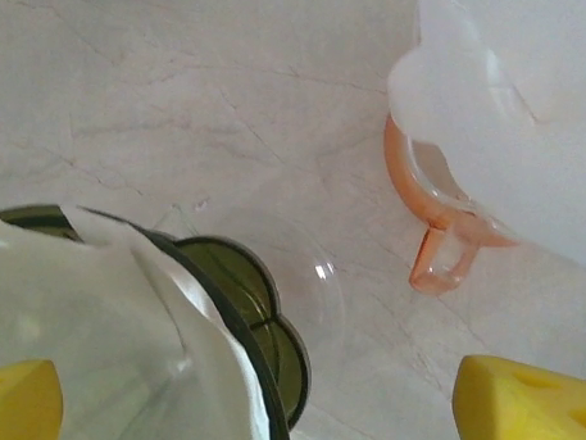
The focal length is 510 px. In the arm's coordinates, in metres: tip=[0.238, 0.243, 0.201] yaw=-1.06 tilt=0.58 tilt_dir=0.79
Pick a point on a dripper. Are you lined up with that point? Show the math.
Dripper: pixel (266, 322)
Going straight down, the gripper lands at: (254, 385)
Gap right in the picture ≈ -0.010 m (measured in the arm's xy plane; from this camera angle, the point appears right of the landing spot)
Gap up in the picture ≈ 0.000 m
Picture right, in the arm's axes = (cos(yaw), sin(yaw)) = (cos(-1.06), sin(-1.06)) = (0.489, -0.872)
Picture up, in the arm's axes = (-sin(yaw), cos(yaw)) = (0.872, 0.489)
Move = gap right × picture right + gap up × picture up = -0.010 × (0.489, -0.872) + 0.000 × (0.872, 0.489) = (-0.005, 0.009) m
New position = tip + move = (0.238, 0.243) + (-0.005, 0.009) = (0.233, 0.252) m
Length of the move = √((-0.005)² + 0.009²) = 0.010 m
Lined up (within 0.02 m)? 0.010 < 0.02, so yes
